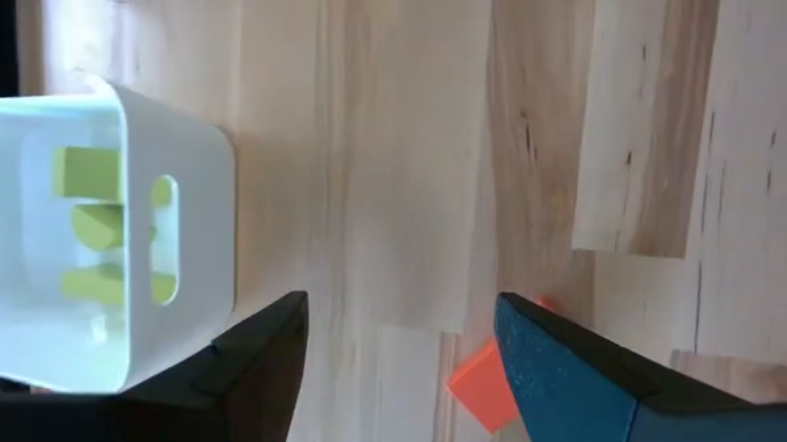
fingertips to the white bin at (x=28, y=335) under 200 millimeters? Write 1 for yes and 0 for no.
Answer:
0
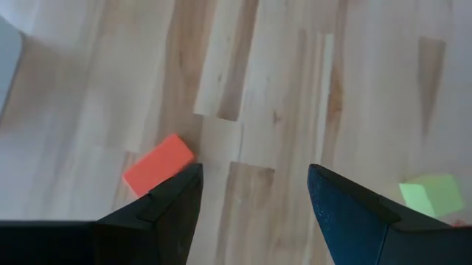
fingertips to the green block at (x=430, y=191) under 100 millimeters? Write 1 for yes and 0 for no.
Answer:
0
